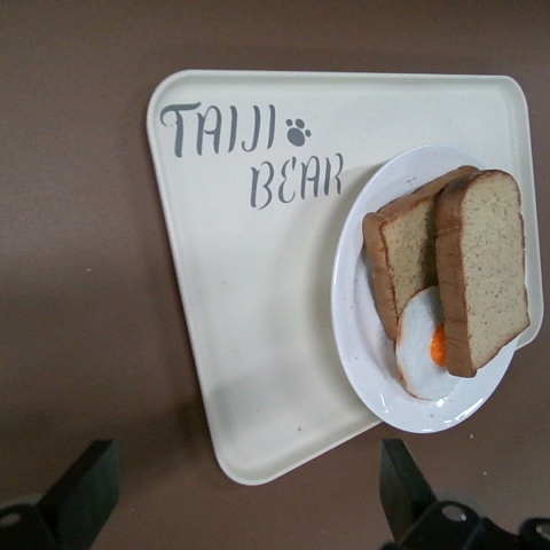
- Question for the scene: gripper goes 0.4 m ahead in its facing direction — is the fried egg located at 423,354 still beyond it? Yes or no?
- No
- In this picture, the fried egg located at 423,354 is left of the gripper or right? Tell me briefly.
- Looks like right.
